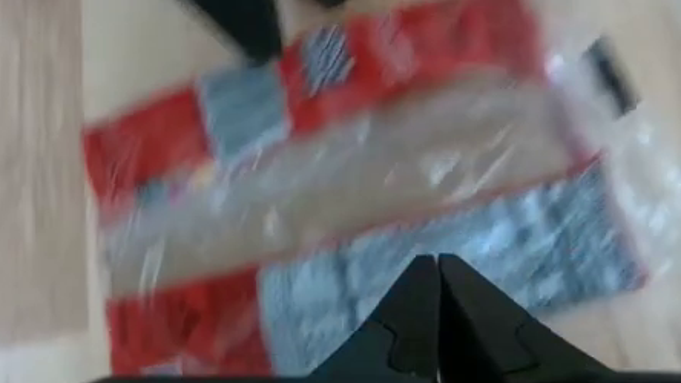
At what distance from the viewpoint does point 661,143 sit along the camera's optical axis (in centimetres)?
14.7

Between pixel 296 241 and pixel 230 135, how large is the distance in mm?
46

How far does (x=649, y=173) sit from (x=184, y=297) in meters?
0.154

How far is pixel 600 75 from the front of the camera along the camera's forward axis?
0.515 ft

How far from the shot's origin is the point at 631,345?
5.30 inches

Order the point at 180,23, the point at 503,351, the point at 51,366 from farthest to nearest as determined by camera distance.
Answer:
the point at 180,23 > the point at 51,366 > the point at 503,351

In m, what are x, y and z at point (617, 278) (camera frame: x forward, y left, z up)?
(0.140, -0.081, -0.025)

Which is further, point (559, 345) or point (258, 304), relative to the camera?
point (258, 304)

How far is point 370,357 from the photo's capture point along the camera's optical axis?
0.063 m

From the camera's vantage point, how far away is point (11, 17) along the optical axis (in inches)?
8.91

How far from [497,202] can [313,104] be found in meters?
0.071

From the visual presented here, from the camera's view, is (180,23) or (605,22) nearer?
(605,22)

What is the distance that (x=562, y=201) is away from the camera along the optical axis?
0.489 ft

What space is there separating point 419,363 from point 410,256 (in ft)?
0.311

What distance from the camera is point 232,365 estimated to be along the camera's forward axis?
0.160 m

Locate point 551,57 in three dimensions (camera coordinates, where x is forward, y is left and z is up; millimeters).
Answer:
(163, -71, 45)

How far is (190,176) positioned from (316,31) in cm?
6.9

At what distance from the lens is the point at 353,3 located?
186 millimetres

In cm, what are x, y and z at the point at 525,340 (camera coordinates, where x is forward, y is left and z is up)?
(6.6, -2.5, -2.0)

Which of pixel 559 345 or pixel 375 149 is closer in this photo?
pixel 559 345

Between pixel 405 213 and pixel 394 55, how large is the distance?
56 millimetres

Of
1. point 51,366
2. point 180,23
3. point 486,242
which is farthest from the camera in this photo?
point 180,23

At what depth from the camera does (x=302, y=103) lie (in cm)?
17.8
